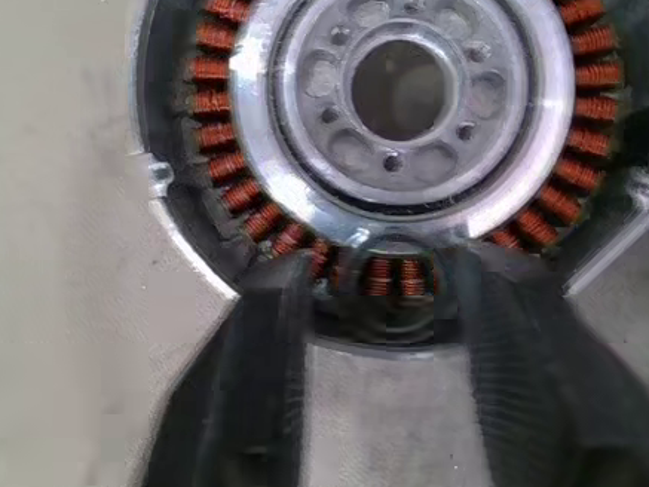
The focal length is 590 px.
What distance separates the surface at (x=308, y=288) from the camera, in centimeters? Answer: 8.6 centimeters
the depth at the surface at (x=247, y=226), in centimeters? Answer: 11.0 centimeters
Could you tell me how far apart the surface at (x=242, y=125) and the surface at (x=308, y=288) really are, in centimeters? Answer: 3.8 centimeters
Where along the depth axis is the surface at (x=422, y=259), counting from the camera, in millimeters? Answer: 105 millimeters
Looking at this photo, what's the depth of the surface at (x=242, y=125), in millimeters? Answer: 108 millimeters
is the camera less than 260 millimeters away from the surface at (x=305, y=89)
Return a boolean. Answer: true
